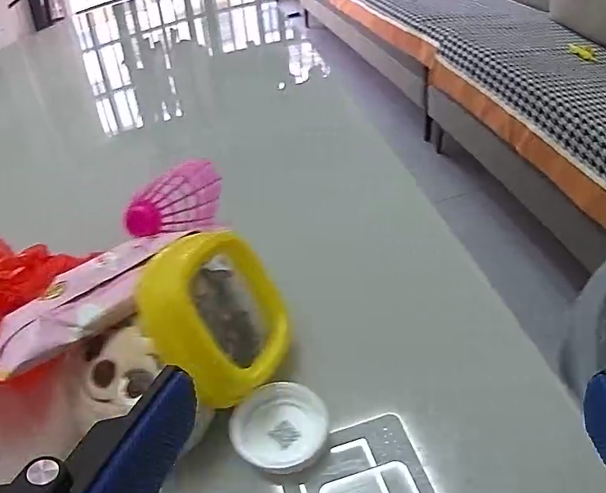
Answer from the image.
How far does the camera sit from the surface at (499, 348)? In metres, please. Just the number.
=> 0.215
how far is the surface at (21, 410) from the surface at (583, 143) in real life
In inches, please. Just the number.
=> 39.0
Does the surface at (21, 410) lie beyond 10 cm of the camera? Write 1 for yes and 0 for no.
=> 1
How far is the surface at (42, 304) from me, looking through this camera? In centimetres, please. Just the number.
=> 18.4
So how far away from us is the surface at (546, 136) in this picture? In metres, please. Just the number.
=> 0.928
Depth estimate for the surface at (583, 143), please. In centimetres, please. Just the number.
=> 84.3
